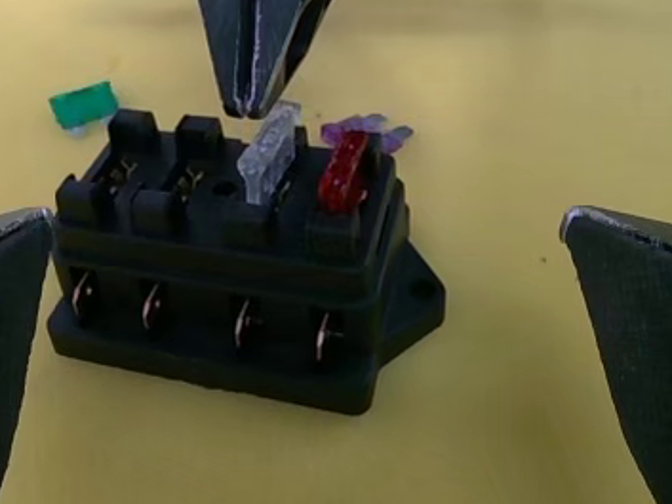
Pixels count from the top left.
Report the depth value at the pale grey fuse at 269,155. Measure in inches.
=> 5.2
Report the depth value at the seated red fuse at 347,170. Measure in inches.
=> 5.1
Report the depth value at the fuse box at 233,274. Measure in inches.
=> 5.2
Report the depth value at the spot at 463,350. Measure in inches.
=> 5.6
